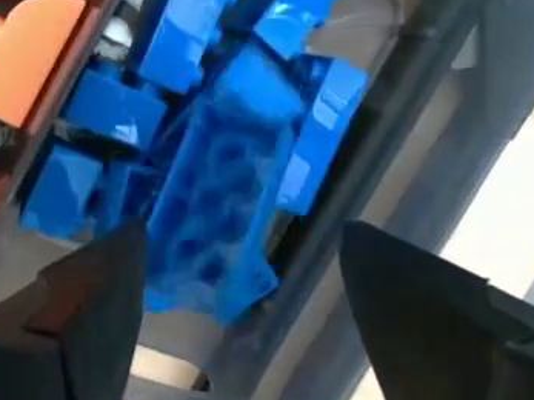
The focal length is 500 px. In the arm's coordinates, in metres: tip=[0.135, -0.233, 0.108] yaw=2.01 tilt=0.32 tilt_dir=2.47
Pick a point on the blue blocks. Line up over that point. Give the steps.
Blue blocks: at (217, 163)
Where the gripper would land: (180, 159)
Error right in the picture ≈ 0.015 m
Error up in the picture ≈ -0.004 m
Picture right, in the arm's axes = (cos(yaw), sin(yaw)) = (cos(2.01), sin(2.01)) = (-0.425, 0.905)
Picture up, in the arm's axes = (-sin(yaw), cos(yaw)) = (-0.905, -0.425)
Move = error right × picture right + error up × picture up = 0.015 × (-0.425, 0.905) + (-0.004) × (-0.905, -0.425) = (-0.003, 0.015) m
Goal = tip + move = (0.135, -0.233) + (-0.003, 0.015) = (0.132, -0.218) m
Distance to move = √((-0.003)² + 0.015²) = 0.015 m
Already lined up (within 0.02 m)? 0.015 < 0.02, so yes
